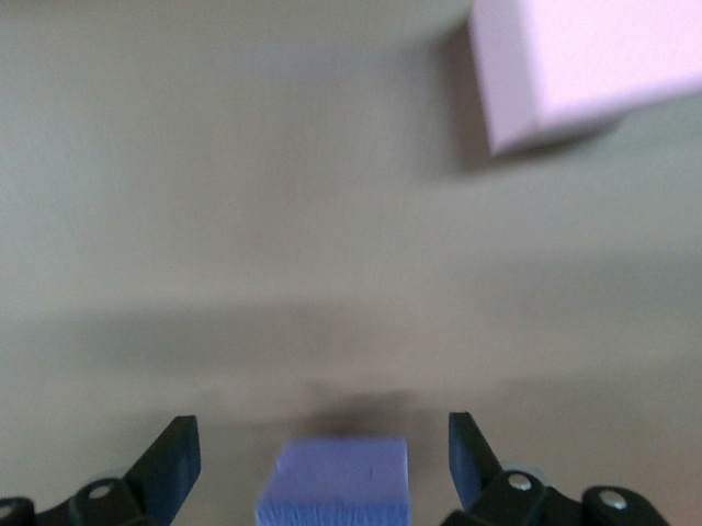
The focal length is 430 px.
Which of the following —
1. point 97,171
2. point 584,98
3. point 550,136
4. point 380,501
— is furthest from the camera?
point 97,171

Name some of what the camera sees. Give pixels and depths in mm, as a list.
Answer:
- purple block (335, 482): 162 mm

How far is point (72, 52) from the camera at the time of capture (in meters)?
0.197

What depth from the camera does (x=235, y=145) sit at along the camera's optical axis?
197 millimetres

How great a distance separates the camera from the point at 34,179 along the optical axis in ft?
0.675

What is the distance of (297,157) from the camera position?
19.6 cm

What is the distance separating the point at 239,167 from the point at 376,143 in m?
0.065

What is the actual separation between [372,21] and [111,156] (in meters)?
0.137

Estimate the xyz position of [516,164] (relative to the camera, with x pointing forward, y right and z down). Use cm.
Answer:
(19.0, 7.3, -4.5)

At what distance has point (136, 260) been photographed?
0.208 metres

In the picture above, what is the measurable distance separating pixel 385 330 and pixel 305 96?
0.115 meters

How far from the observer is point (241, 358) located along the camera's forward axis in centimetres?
21.0

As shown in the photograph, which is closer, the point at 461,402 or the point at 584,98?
the point at 584,98

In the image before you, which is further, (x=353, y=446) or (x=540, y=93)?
(x=353, y=446)

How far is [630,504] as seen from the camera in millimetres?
92

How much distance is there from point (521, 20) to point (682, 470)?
0.716ft

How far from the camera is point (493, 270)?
0.197m

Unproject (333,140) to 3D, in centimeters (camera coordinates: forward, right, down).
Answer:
(19.4, -0.9, -5.7)
